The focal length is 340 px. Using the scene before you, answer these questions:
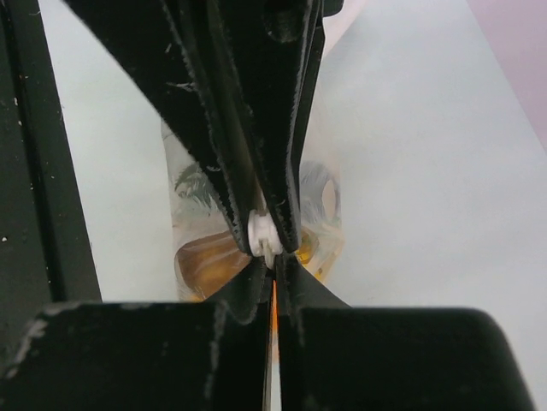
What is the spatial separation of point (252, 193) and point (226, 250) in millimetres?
128

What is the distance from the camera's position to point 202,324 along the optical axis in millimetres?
34

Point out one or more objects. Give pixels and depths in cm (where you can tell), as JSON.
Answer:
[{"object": "slider", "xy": [263, 233], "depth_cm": 12.0}, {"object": "bag", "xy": [320, 201]}]

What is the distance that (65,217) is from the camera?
1.196 ft

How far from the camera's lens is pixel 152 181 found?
39.4cm

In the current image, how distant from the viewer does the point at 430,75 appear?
552 millimetres

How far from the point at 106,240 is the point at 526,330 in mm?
564

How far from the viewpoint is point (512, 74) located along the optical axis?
573 millimetres

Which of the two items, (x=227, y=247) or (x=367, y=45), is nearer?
(x=227, y=247)

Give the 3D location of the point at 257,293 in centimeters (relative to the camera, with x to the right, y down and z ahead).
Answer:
(-0.5, 2.3, 8.7)

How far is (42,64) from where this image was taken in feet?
1.32

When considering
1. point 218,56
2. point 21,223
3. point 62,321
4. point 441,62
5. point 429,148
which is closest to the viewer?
point 62,321

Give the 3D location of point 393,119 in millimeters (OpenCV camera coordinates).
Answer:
(180, -127, 506)

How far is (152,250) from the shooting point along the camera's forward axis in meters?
0.37

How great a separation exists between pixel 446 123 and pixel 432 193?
130mm

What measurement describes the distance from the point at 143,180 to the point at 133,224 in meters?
0.05

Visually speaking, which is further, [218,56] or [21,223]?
[21,223]

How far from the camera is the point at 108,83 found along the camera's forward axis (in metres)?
0.41
